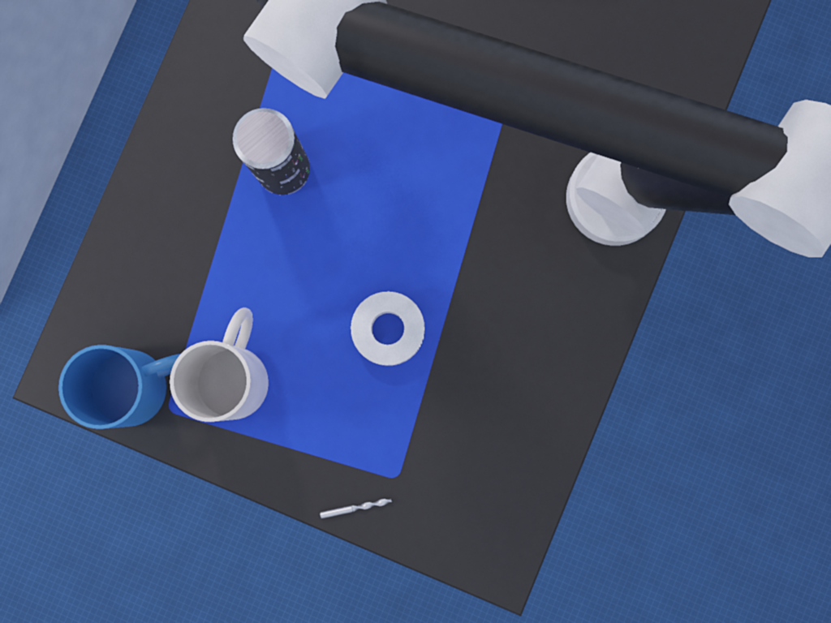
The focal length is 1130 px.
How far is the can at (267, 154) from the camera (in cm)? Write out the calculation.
Actual size ~ 5.0 cm
Edges: (248, 167), (296, 135)
Apparent size = sqrt((296 - 248)**2 + (167 - 135)**2) = 58 px
Depth = focal length * actual size / apparent size = 1130 * 5.0 / 58 = 97.4 cm
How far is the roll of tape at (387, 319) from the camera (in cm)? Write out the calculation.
Actual size ~ 6.9 cm
Edges: (387, 292), (387, 365)
Apparent size = 365 - 292 = 73 px
Depth = focal length * actual size / apparent size = 1130 * 6.9 / 73 = 106.8 cm
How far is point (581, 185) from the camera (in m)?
0.976
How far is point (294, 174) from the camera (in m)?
1.043
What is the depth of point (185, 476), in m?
1.784
